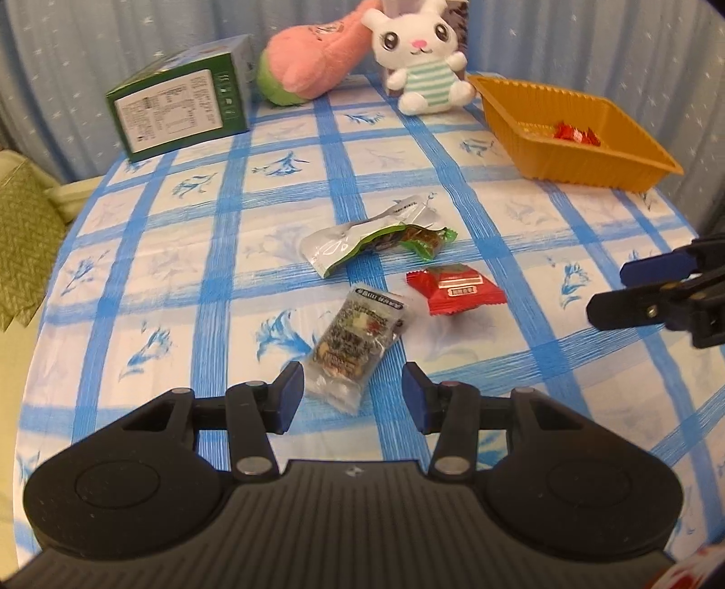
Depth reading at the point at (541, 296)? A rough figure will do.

24 centimeters

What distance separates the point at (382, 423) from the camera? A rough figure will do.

19 centimeters

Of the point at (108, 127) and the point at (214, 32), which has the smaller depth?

the point at (214, 32)

